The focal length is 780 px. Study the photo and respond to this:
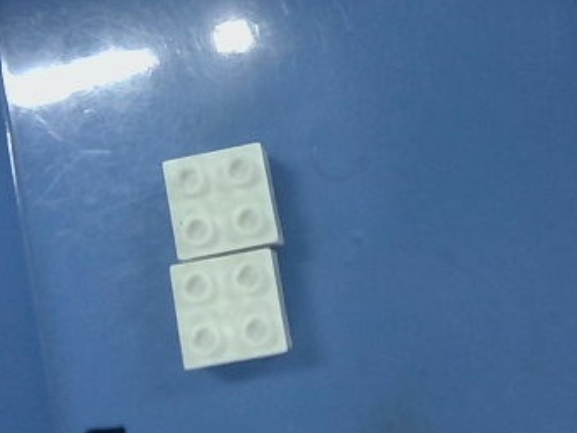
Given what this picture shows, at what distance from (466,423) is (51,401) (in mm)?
134

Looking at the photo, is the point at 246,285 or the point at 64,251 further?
the point at 64,251

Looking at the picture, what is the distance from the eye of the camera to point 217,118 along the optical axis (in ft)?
0.874

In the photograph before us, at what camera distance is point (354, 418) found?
253mm

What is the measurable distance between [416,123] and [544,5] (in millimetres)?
60

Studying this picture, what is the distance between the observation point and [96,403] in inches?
10.29

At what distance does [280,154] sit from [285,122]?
0.44 inches

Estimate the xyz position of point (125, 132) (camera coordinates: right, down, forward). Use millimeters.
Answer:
(-56, -29, 269)

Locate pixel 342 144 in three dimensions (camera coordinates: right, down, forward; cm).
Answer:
(1.8, -2.4, 26.2)

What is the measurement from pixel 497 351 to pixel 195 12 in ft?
0.499

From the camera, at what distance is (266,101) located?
0.266 m

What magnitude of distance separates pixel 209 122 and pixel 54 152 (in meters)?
0.055

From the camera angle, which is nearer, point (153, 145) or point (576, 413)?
point (576, 413)

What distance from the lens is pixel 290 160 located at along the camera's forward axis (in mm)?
263

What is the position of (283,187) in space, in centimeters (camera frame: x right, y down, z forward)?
(-0.2, -1.0, 26.2)

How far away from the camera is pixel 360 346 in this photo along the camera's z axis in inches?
10.04

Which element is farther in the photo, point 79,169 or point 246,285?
point 79,169

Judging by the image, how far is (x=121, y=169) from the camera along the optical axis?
0.268 m

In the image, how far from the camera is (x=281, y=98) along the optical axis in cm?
26.5

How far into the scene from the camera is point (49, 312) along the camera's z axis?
0.266 metres
